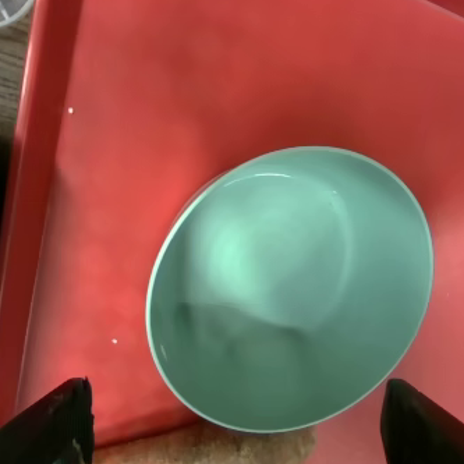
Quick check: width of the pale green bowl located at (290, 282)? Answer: 11.5 cm
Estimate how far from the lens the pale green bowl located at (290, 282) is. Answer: 22.3 cm
